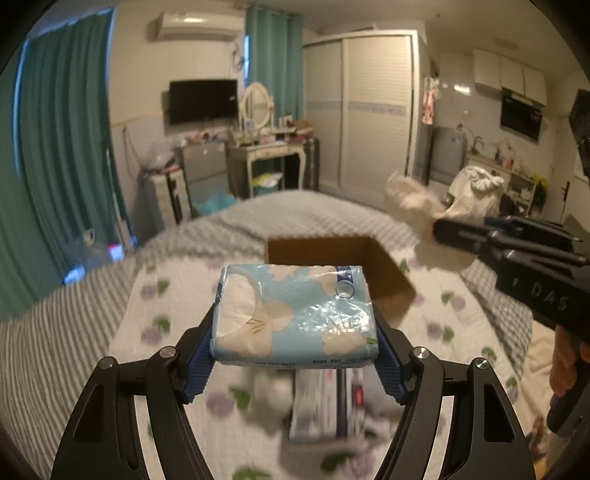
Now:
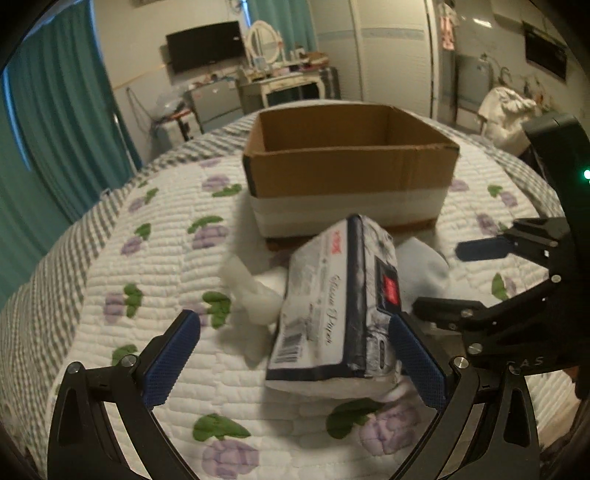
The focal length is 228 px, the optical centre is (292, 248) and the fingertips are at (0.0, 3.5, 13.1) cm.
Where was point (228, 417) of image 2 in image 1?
[257, 467]
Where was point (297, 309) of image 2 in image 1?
[307, 407]
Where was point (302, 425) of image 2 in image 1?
[305, 468]
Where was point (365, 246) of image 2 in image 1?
[346, 375]
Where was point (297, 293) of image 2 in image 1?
[306, 397]
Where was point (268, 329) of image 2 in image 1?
[280, 413]
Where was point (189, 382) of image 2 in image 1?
[227, 447]
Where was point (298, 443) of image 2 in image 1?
[304, 477]
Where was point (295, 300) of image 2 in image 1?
[305, 401]
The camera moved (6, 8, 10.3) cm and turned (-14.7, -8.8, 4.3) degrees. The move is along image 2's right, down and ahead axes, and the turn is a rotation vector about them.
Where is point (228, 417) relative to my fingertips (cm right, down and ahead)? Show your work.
Match in image 1: (257, 467)
Lens distortion: too large to triangulate
Depth ≈ 14.2 cm
Right of the camera ≈ -5.2 cm
Down from the camera ≈ 13.7 cm
Offset = (right, down, depth) - fingertips = (-5.2, 13.7, 14.2) - (0.0, 3.5, 13.1) = (-5.2, 10.2, 1.1) cm
Between the fingers? no
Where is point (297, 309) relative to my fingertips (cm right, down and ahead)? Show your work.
Match in image 1: (307, 407)
Lens distortion: too large to triangulate
Depth ≈ 14.5 cm
Right of the camera = (x - centre x) × depth / focal length = (297 - 292) × 14.5 / 228 = 0.3 cm
Down from the camera = (y - centre y) × depth / focal length = (309 - 248) × 14.5 / 228 = 3.9 cm
Offset = (right, down, depth) - fingertips = (0.3, 3.9, 14.5) - (0.0, 3.5, 13.1) = (0.3, 0.4, 1.4) cm
Between the fingers? maybe
